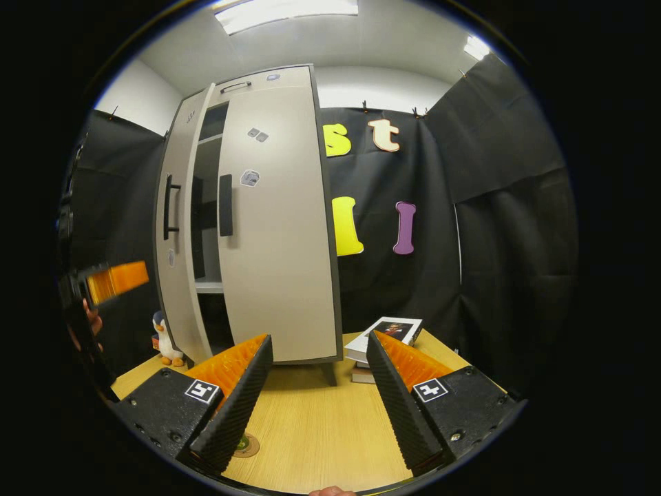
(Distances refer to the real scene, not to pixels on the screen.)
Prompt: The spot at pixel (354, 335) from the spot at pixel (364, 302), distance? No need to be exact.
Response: about 21 cm

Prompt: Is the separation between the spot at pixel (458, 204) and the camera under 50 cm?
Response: nope

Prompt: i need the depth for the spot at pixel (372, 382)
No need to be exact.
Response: about 40 cm

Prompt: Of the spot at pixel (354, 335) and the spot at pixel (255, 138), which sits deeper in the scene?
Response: the spot at pixel (354, 335)

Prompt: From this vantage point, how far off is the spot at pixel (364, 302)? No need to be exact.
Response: about 90 cm

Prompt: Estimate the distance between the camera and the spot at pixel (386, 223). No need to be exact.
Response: about 90 cm

